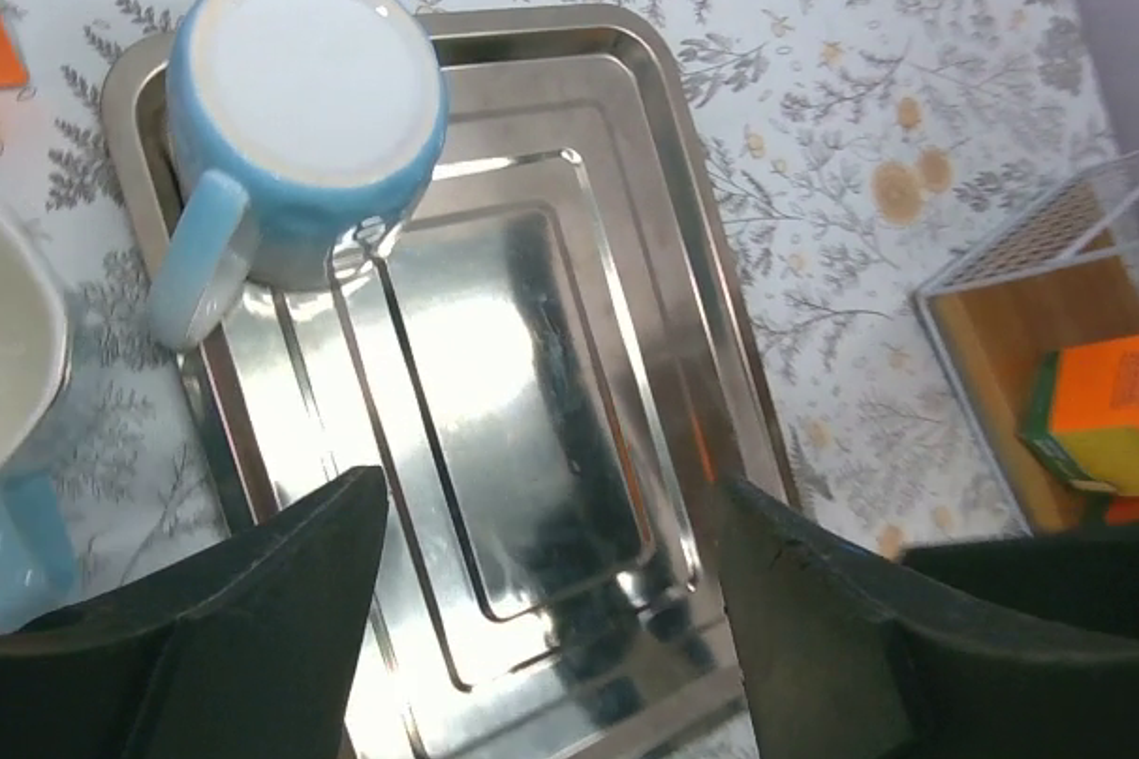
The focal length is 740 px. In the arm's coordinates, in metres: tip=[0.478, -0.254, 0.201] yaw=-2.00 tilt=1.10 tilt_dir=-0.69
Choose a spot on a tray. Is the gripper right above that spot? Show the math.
Tray: pixel (544, 363)
Where the gripper would land: (366, 500)
Offset right in the image: about 0.077 m
Offset up in the image: about 0.063 m
Image right, in the arm's axes = (cos(yaw), sin(yaw)) = (cos(-2.00), sin(-2.00)) = (-0.416, -0.909)
Image up, in the arm's axes = (-sin(yaw), cos(yaw)) = (0.909, -0.416)
Move = offset right * image right + offset up * image up = 0.077 * (-0.416, -0.909) + 0.063 * (0.909, -0.416) = (0.025, -0.096) m
Target = tip + move = (0.478, -0.254) + (0.025, -0.096) = (0.503, -0.350) m
Length of the move = sqrt(0.025^2 + (-0.096)^2) = 0.099 m
Lined up (within 0.02 m)? 0.099 >= 0.02, so no
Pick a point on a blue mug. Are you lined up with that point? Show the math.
Blue mug: pixel (307, 91)
Where the gripper would land: (366, 500)
Offset right in the image: about -0.043 m
Offset up in the image: about 0.116 m
Image right, in the arm's axes = (cos(yaw), sin(yaw)) = (cos(-2.00), sin(-2.00)) = (-0.416, -0.909)
Image up, in the arm's axes = (-sin(yaw), cos(yaw)) = (0.909, -0.416)
Move = offset right * image right + offset up * image up = -0.043 * (-0.416, -0.909) + 0.116 * (0.909, -0.416) = (0.123, -0.009) m
Target = tip + move = (0.478, -0.254) + (0.123, -0.009) = (0.601, -0.263) m
Length of the move = sqrt(0.123^2 + (-0.009)^2) = 0.123 m
Lined up (within 0.02 m)? 0.123 >= 0.02, so no
